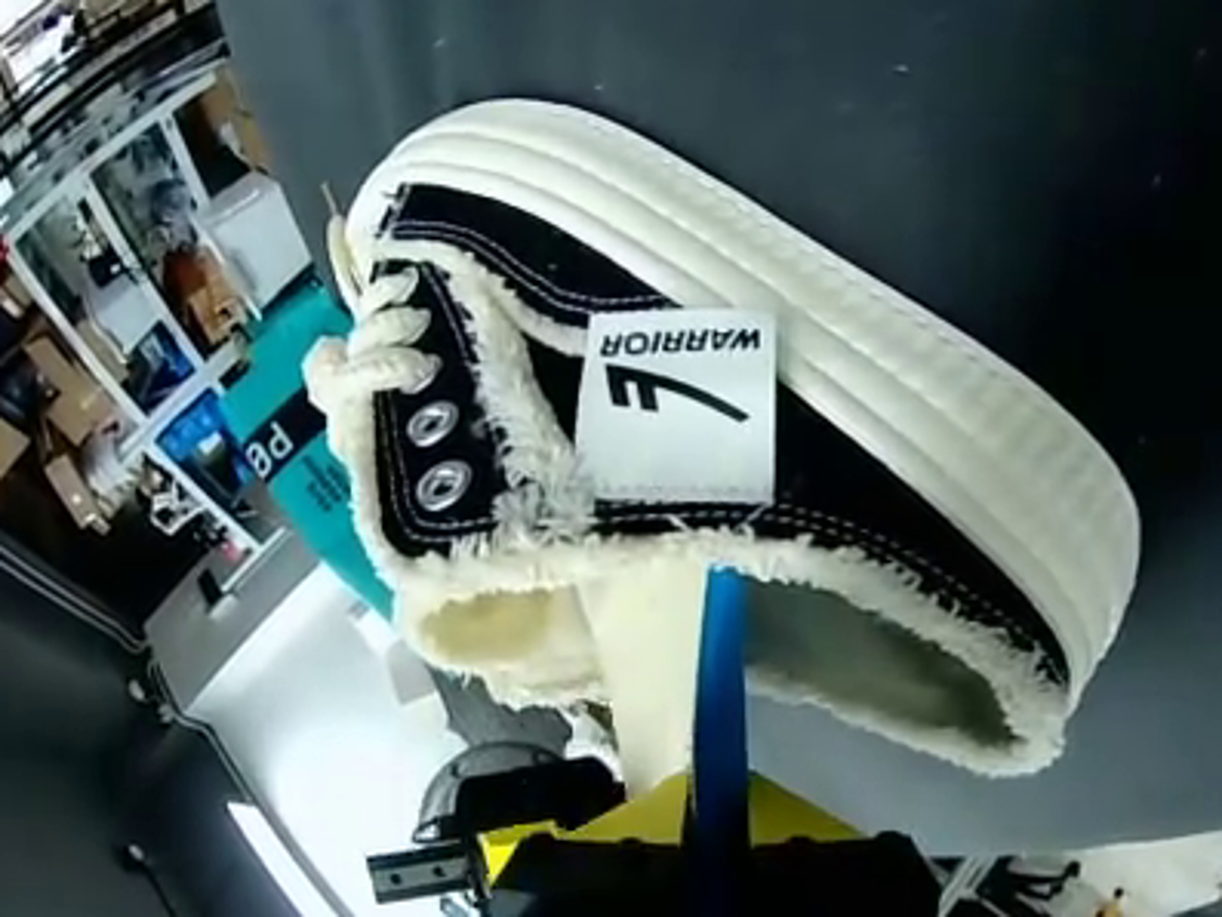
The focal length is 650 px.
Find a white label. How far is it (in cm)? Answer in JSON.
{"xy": [678, 386], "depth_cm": 10.3}
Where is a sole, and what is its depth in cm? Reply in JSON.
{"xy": [986, 447], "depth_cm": 9.2}
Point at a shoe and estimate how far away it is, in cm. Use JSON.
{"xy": [940, 558], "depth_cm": 9.4}
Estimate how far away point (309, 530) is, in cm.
40.2
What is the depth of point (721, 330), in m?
0.105
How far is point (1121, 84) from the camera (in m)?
0.060
